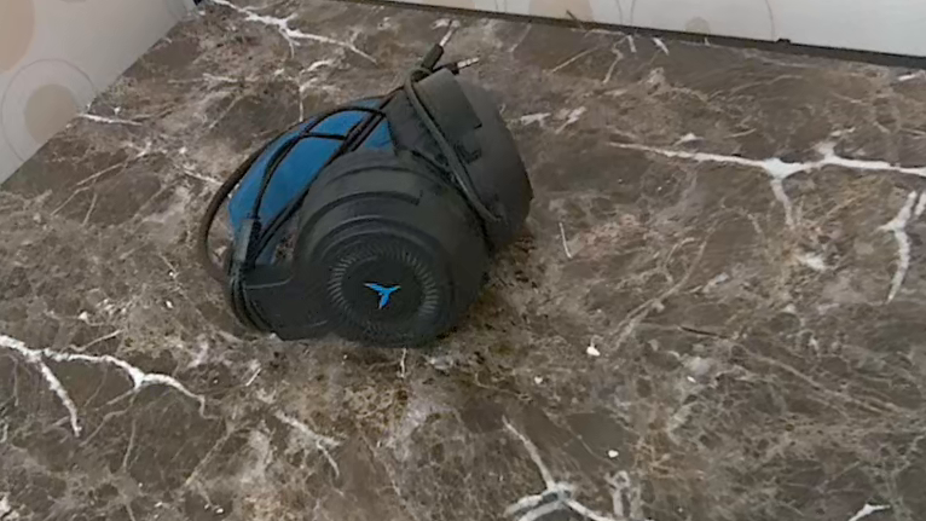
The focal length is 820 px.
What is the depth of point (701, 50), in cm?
53.7
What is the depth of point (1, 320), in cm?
59.7
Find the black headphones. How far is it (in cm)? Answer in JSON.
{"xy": [372, 232], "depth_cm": 39.3}
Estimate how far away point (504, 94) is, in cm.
57.5
